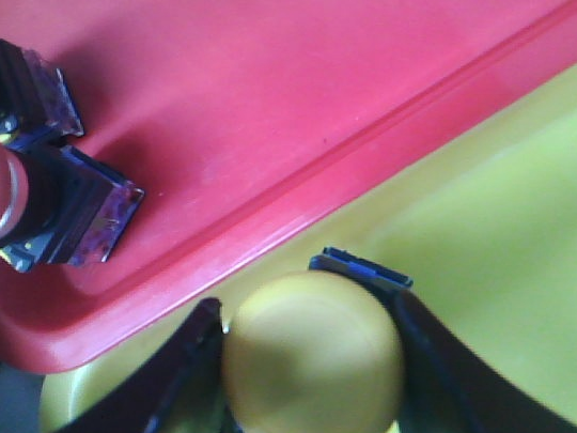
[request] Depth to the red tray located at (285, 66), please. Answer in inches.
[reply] 8.1 inches
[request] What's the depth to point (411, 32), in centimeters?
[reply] 19.7 centimeters
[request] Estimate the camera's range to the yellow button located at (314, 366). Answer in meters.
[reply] 0.098 meters
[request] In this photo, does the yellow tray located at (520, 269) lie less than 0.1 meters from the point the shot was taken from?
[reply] Nope
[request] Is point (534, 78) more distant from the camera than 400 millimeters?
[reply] Nope
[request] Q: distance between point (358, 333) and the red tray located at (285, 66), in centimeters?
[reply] 13.6 centimeters
